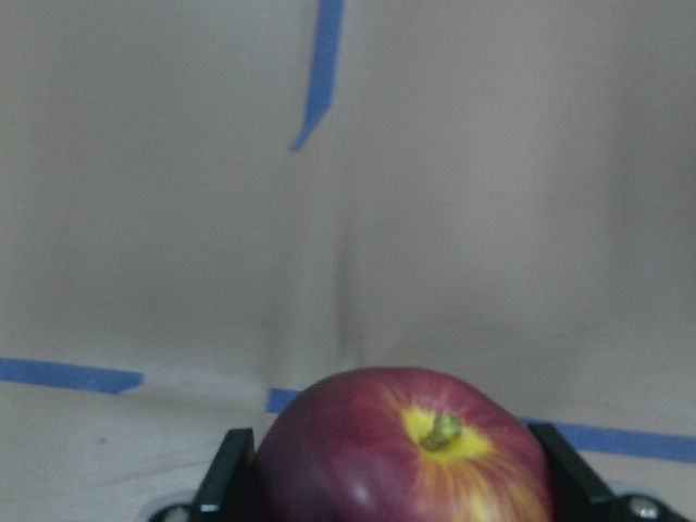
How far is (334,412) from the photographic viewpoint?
13.1cm

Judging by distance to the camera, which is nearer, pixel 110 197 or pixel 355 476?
pixel 355 476

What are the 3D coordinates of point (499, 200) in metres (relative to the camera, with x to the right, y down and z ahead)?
(0.057, -0.023, 0.194)

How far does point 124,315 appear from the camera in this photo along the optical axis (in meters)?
0.202

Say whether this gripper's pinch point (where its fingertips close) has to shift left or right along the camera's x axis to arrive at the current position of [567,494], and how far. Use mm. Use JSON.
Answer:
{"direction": "right", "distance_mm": 40}

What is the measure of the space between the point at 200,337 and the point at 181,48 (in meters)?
0.115

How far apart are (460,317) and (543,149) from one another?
0.234 feet

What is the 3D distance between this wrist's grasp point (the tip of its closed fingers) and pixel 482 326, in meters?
0.061

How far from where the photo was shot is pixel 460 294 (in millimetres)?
195

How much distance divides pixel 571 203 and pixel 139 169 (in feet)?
0.554

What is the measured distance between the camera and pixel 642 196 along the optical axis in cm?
19.1

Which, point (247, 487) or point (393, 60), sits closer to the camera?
point (247, 487)

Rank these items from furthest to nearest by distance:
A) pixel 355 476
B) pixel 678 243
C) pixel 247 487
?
pixel 678 243 > pixel 247 487 > pixel 355 476

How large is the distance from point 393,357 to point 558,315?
6.5 centimetres

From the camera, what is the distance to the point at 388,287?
0.196m

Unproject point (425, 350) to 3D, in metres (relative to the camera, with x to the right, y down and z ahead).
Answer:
(0.029, 0.035, 0.196)

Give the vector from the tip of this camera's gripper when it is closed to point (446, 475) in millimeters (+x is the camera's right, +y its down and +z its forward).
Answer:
(11, -8, -43)

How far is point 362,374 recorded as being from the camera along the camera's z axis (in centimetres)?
14.7

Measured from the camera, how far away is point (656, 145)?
19.0 centimetres

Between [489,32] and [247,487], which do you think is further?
[489,32]

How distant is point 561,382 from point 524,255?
0.050 m

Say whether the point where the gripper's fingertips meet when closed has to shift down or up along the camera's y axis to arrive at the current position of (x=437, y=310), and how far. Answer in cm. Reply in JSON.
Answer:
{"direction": "up", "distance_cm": 3.9}

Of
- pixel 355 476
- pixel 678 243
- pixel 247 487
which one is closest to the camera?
pixel 355 476

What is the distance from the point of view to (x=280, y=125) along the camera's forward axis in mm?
198

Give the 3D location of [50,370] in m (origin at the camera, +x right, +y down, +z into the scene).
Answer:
(-0.122, 0.044, 0.204)

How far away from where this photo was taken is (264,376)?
199mm

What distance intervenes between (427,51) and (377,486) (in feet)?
0.511
